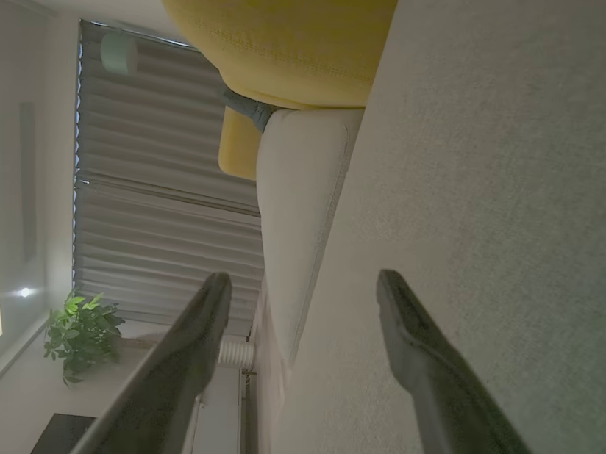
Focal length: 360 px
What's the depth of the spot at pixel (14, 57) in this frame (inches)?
113.7
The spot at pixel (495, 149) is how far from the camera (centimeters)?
18.4
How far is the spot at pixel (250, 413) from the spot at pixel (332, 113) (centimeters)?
311.0
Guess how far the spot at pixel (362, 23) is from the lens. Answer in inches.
20.2
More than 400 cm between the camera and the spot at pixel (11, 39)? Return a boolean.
false
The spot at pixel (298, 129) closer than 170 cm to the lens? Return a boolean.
true
